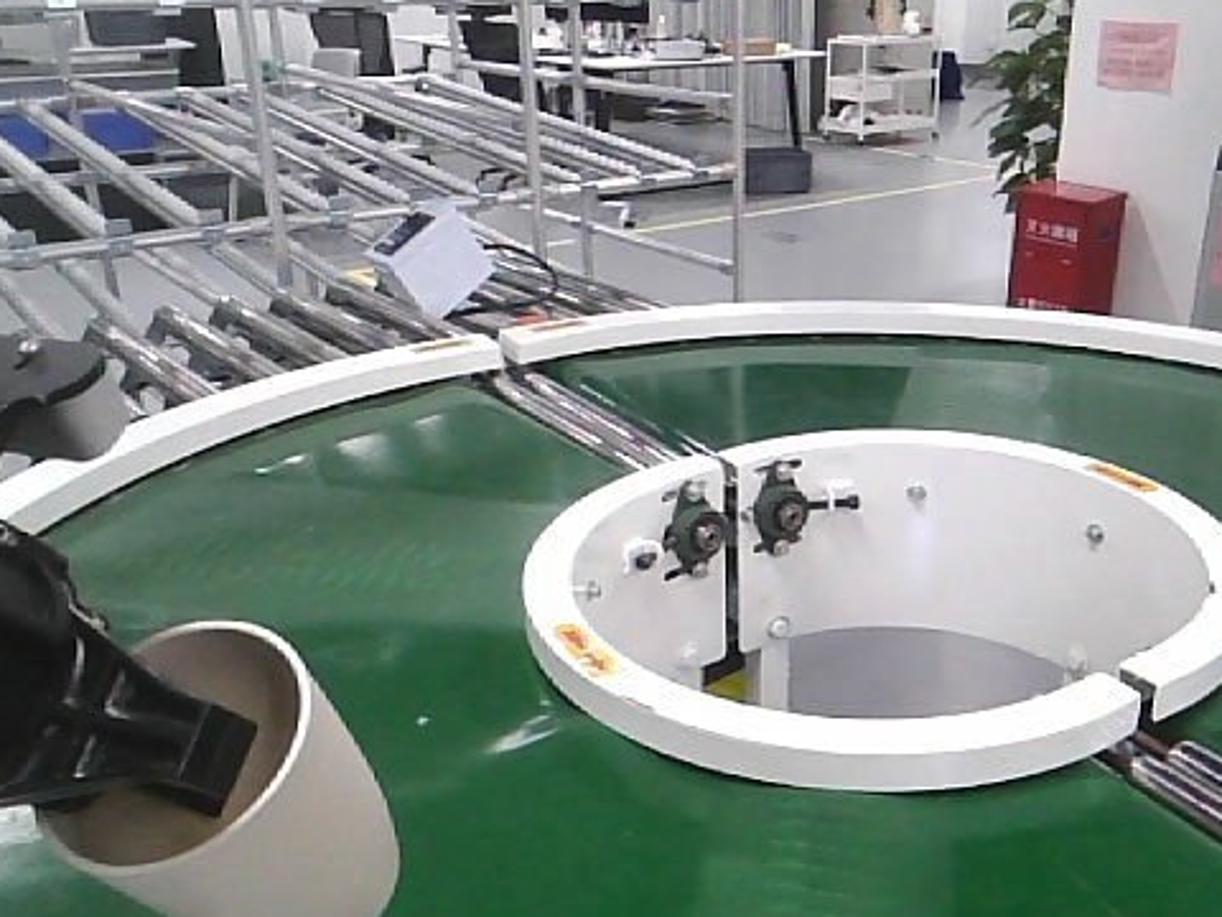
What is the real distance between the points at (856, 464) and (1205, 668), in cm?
50.6
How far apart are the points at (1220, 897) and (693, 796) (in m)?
0.344
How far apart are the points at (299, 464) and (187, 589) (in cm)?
30.6
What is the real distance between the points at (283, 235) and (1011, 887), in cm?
200.9
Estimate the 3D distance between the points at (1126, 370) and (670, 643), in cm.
83.2
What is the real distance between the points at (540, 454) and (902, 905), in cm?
82.4
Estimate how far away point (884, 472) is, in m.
1.364
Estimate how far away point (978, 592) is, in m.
1.400
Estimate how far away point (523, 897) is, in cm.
76.9
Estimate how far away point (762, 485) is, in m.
1.327
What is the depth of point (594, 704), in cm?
92.1
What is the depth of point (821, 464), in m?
1.350
